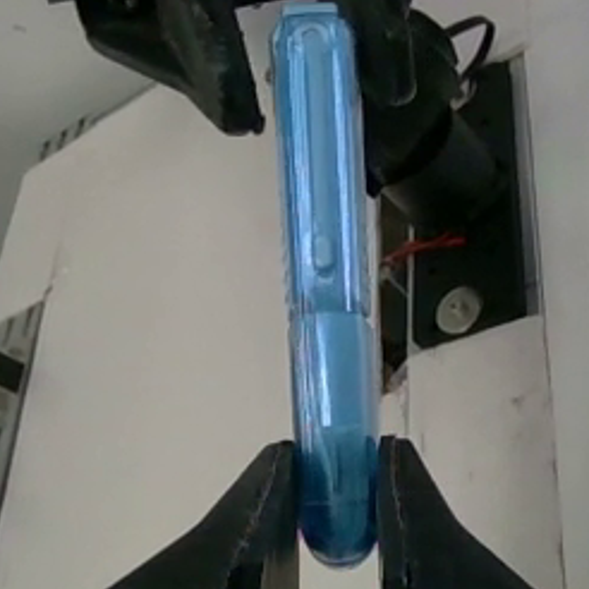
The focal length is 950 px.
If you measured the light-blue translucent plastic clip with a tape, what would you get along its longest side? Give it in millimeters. 88 mm.
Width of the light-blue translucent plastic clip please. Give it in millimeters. 13 mm.
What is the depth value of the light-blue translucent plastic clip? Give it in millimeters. 145 mm.
